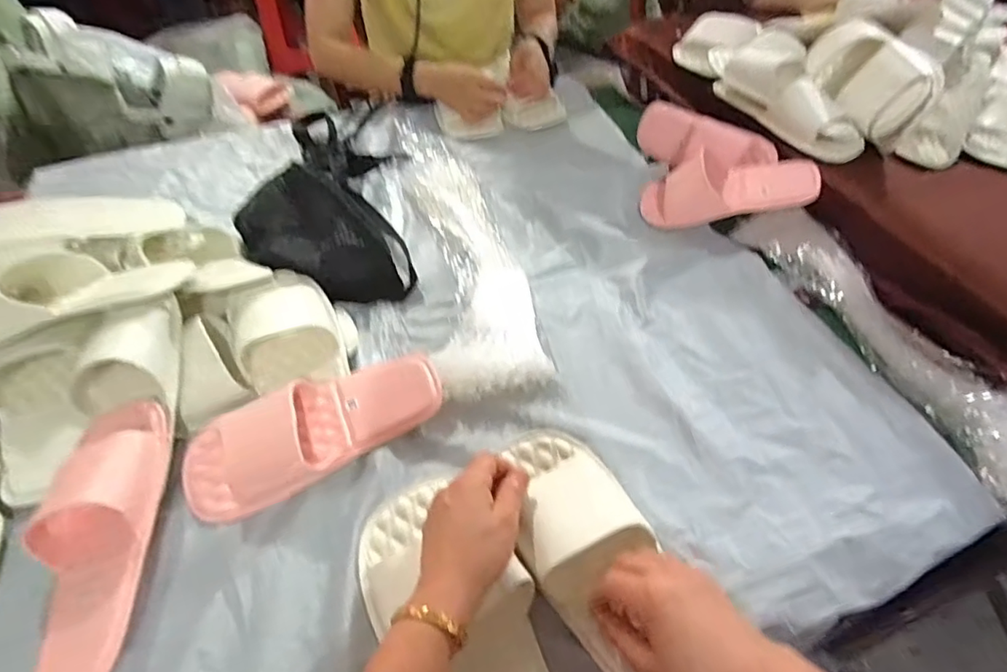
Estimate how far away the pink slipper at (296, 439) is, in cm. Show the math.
Edge pixels: (183, 490), (437, 373)
Actual span across the line of sight ≈ 26.3 cm
Apparent span = √((437 - 183)² + (490 - 373)²) = 280 px
Focal length ≈ 570 px
Depth = focal length × actual span / apparent span = 570 × 26.3 / 280 = 53.5 cm
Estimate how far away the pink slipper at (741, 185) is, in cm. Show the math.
Edge pixels: (640, 200), (818, 167)
Actual span across the line of sight ≈ 24.5 cm
Apparent span = √((818 - 640)² + (200 - 167)²) = 181 px
Depth = focal length × actual span / apparent span = 570 × 24.5 / 181 = 77.2 cm
